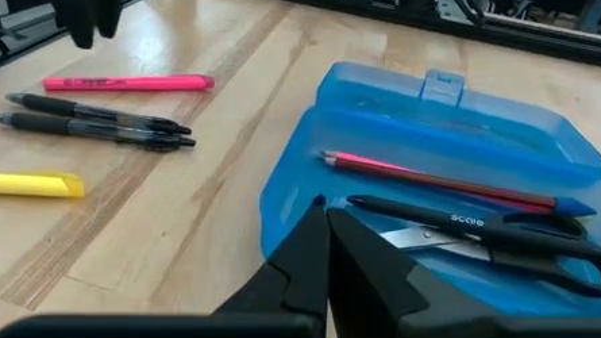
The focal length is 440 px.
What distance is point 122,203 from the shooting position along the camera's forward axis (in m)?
0.255

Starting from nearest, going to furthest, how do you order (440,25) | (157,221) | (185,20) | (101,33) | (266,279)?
(266,279) → (157,221) → (101,33) → (185,20) → (440,25)

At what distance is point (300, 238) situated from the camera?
87 mm

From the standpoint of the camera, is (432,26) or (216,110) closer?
(216,110)

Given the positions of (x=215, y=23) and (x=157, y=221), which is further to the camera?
(x=215, y=23)

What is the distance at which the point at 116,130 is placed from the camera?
298mm

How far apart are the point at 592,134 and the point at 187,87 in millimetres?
385

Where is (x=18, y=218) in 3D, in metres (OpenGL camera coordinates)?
(-0.153, -0.027, -0.233)

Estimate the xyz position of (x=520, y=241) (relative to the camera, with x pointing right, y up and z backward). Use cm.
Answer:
(12.2, -4.0, -25.3)

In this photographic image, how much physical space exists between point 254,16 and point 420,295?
542 millimetres

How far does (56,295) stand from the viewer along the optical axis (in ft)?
0.659

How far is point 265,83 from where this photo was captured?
1.351ft

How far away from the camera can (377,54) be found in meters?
0.518

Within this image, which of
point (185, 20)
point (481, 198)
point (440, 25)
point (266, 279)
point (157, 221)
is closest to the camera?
point (266, 279)

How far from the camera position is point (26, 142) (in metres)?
0.284

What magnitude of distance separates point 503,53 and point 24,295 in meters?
0.596

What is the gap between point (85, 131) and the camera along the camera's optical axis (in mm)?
295

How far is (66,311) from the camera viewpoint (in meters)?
0.196

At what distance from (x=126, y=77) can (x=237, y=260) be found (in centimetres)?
22.6

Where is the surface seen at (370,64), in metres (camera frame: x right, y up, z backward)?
(0.078, 0.116, -0.491)

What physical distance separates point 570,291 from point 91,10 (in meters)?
0.355

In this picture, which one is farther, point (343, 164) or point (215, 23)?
point (215, 23)

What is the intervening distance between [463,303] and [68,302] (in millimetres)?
193
